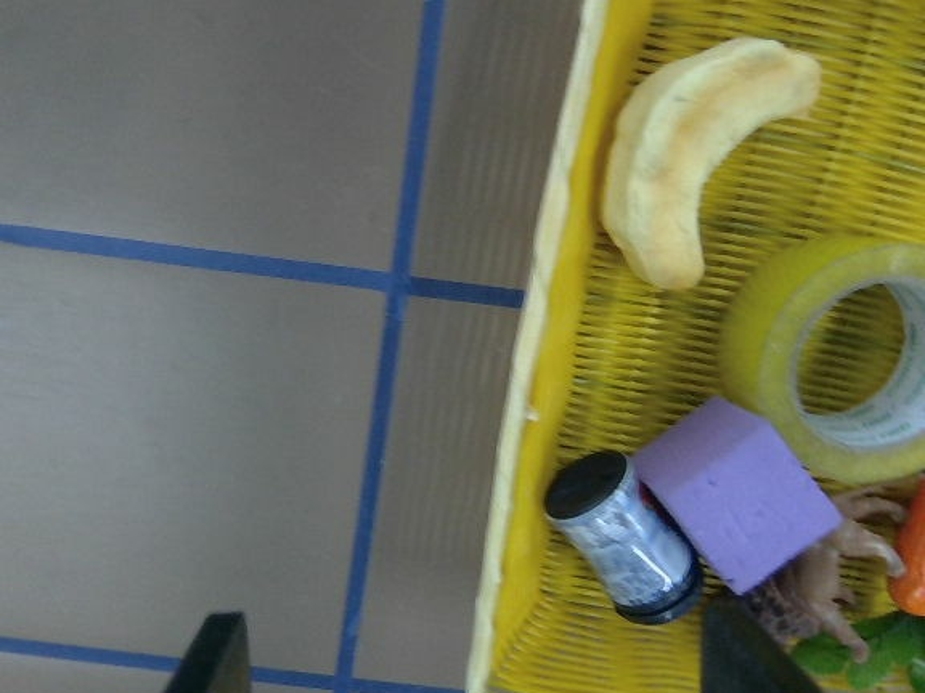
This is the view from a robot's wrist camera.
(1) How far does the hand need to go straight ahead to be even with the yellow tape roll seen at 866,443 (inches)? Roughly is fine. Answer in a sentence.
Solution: Looking down the gripper's axis, the fingertips are behind the yellow tape roll seen at 866,443 by 7 in.
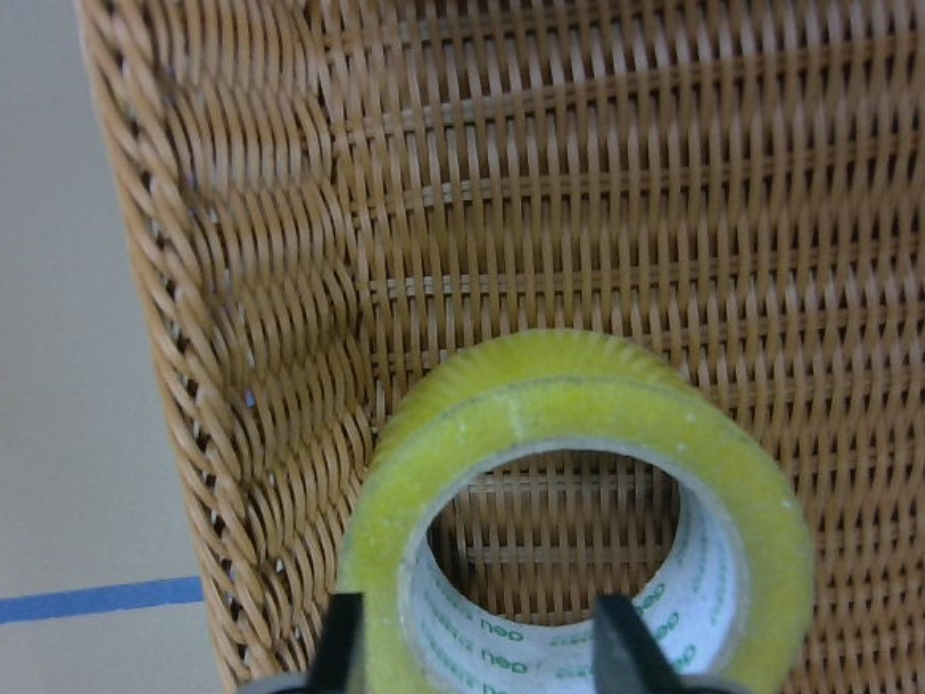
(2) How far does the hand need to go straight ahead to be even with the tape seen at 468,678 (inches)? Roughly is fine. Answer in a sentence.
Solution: Looking down the gripper's axis, the fingertips are behind the tape seen at 468,678 by 2 in.
